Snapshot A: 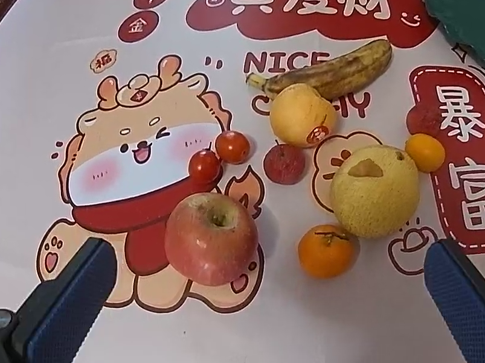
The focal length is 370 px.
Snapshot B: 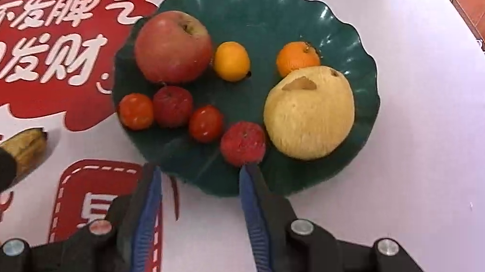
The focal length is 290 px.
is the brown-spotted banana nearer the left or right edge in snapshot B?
Left.
